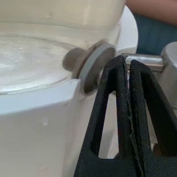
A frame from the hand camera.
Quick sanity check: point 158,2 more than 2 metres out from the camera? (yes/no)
No
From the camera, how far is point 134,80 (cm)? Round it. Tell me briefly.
In camera coordinates, point 134,80 has a depth of 12 centimetres.
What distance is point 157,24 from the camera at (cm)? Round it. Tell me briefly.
From where the picture was taken, point 157,24 is about 118 centimetres away.
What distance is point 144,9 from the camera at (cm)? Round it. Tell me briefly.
The depth of point 144,9 is 112 centimetres.
